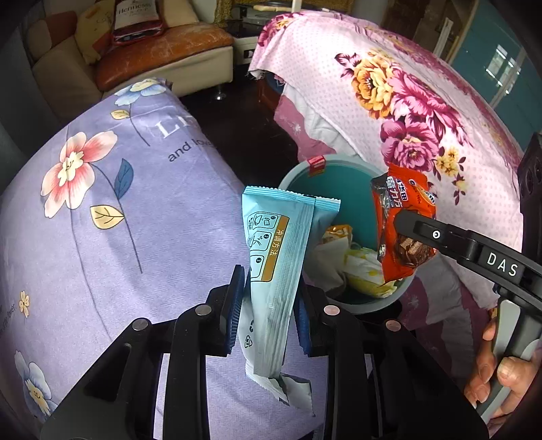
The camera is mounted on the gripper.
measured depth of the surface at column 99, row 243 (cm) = 16.8
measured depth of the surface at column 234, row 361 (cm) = 14.0
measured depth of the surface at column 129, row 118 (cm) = 24.3
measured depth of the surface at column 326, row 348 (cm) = 6.6
